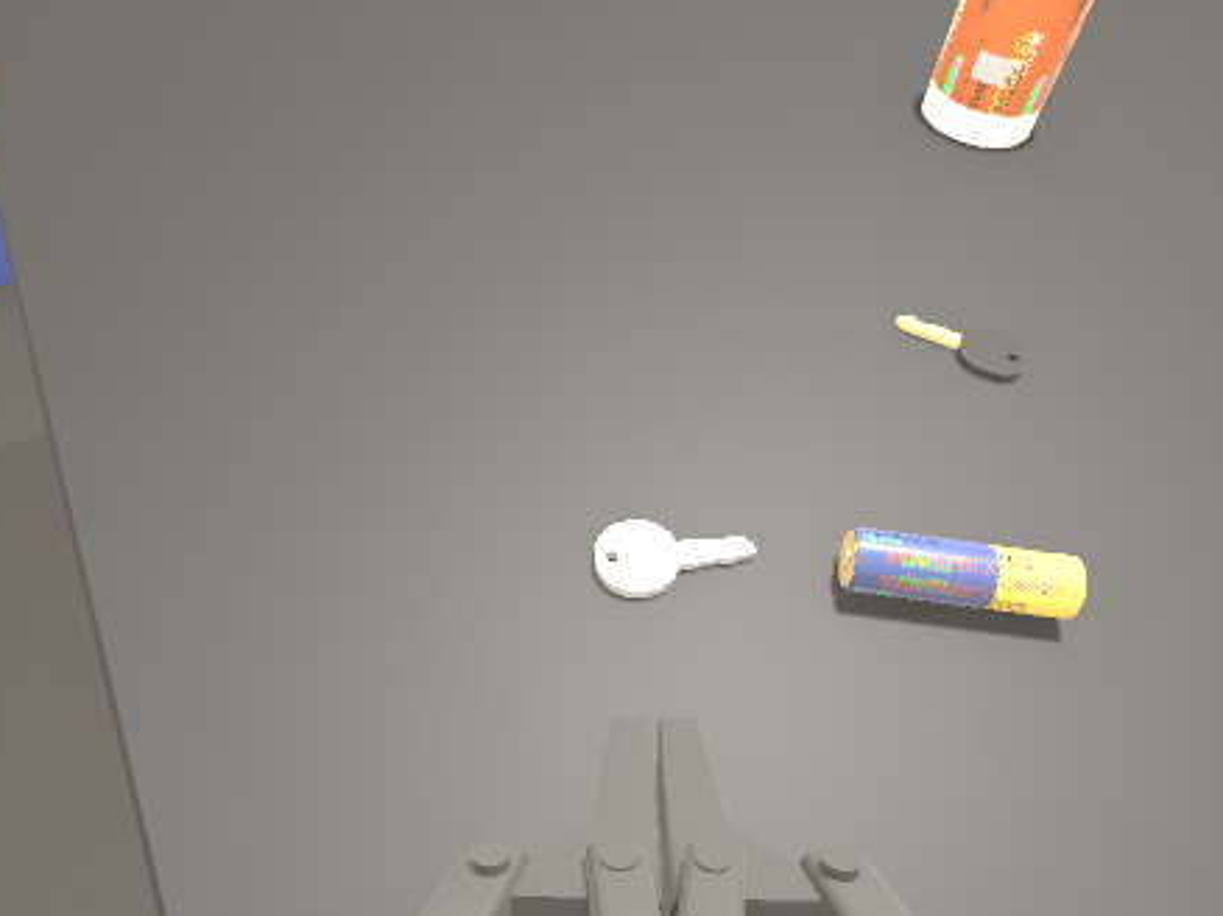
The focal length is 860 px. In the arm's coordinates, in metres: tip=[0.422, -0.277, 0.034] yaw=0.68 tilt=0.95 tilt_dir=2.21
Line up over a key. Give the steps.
Key: pixel (657, 557)
Spot straight below the gripper: (619, 883)
Error right in the picture ≈ 0.009 m
Error up in the picture ≈ 0.089 m
Picture right, in the arm's axes = (cos(yaw), sin(yaw)) = (cos(0.68), sin(0.68)) = (0.778, 0.629)
Picture up, in the arm's axes = (-sin(yaw), cos(yaw)) = (-0.629, 0.778)
Move = error right · picture right + error up · picture up = 0.009 · (0.778, 0.629) + 0.089 · (-0.629, 0.778) = (-0.049, 0.075) m
Goal = tip + move = (0.422, -0.277) + (-0.049, 0.075) = (0.373, -0.202) m
Length of the move = √((-0.049)² + 0.075²) = 0.090 m
Lined up before the move (within 0.02 m)? 0.090 ≥ 0.02, so no
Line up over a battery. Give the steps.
Battery: pixel (961, 573)
Spot straight below the gripper: (619, 883)
Error right in the picture ≈ 0.092 m
Error up in the picture ≈ 0.081 m
Picture right, in the arm's axes = (cos(yaw), sin(yaw)) = (cos(0.68), sin(0.68)) = (0.778, 0.629)
Picture up, in the arm's axes = (-sin(yaw), cos(yaw)) = (-0.629, 0.778)
Move = error right · picture right + error up · picture up = 0.092 · (0.778, 0.629) + 0.081 · (-0.629, 0.778) = (0.021, 0.121) m
Goal = tip + move = (0.422, -0.277) + (0.021, 0.121) = (0.443, -0.156) m
Length of the move = √(0.021² + 0.121²) = 0.123 m
Lined up before the move (within 0.02 m)? 0.123 ≥ 0.02, so no
